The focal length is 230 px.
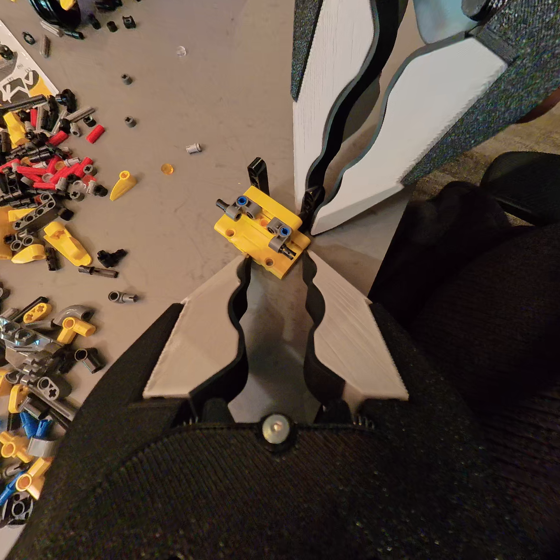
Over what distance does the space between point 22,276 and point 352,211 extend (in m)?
0.22

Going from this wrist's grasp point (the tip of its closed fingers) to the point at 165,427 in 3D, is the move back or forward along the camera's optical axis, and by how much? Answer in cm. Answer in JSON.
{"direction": "back", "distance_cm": 9.7}

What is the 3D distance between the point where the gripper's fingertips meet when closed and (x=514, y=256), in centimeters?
16.6

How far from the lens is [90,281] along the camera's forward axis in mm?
156

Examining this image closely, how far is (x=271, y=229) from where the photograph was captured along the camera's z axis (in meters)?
0.14

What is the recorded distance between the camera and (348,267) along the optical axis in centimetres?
15.1

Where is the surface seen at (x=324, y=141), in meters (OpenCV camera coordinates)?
(0.021, -0.065, 0.110)

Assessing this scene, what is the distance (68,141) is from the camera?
18.5 cm

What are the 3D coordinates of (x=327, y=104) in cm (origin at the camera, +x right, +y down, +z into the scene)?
(2.0, -7.5, 10.1)

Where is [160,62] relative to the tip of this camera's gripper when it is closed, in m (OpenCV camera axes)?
(-0.102, -0.172, 0.049)

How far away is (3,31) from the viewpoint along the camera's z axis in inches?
8.61

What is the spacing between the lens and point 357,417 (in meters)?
0.07

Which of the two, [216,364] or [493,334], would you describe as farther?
[493,334]

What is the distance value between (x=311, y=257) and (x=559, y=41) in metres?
0.10

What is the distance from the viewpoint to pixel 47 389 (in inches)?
5.22

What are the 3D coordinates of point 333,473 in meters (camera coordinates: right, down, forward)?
(0.010, 0.037, 0.045)

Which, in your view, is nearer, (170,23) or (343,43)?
(343,43)

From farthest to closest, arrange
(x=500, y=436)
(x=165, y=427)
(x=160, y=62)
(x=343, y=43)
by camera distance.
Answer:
1. (x=160, y=62)
2. (x=500, y=436)
3. (x=343, y=43)
4. (x=165, y=427)

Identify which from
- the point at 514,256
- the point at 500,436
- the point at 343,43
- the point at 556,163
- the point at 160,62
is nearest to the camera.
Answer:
the point at 343,43

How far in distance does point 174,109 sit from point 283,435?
0.23 meters

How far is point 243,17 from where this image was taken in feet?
0.69

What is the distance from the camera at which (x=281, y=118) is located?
182 mm

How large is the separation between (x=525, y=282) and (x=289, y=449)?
18.5 centimetres

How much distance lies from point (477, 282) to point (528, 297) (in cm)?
2.8

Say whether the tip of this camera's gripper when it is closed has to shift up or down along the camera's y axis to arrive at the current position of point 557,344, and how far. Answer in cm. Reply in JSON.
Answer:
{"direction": "down", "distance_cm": 4.6}

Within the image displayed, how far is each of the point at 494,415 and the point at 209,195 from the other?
207mm

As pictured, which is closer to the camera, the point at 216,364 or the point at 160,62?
the point at 216,364
